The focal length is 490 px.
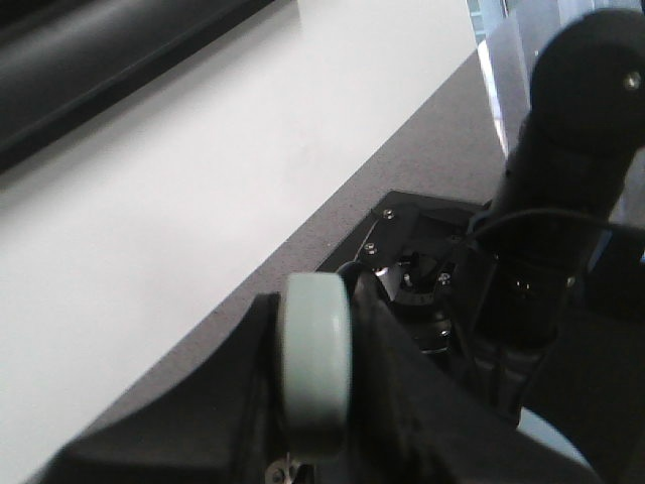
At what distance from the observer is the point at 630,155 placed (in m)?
0.224

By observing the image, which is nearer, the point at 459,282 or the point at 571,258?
the point at 571,258

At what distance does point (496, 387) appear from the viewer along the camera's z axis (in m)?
0.253

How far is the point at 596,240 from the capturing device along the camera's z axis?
247 millimetres

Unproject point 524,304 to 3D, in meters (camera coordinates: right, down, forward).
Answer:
(0.108, 0.045, 0.268)

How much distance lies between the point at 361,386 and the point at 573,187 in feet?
0.604

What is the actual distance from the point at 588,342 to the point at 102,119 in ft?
1.730

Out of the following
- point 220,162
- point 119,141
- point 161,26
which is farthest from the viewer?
point 220,162

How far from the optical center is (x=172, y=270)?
0.626 meters

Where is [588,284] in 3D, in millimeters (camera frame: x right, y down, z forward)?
(263, 65, 495)

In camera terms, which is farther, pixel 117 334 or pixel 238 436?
pixel 117 334

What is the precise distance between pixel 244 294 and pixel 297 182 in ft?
0.605

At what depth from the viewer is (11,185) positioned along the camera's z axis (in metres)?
0.485

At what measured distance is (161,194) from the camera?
594 mm

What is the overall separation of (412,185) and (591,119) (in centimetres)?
53.9

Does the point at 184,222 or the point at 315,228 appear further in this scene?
the point at 315,228

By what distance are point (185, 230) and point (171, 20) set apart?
24.8 cm

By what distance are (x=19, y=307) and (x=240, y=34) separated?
400 millimetres

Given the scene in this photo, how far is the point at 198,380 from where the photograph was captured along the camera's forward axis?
79 millimetres

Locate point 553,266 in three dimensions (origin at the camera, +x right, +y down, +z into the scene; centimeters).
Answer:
(11.8, 2.4, 25.5)

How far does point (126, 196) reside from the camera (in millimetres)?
565

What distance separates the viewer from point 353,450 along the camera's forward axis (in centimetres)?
9.7

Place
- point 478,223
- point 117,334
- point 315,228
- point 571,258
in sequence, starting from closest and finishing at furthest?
point 571,258
point 478,223
point 117,334
point 315,228
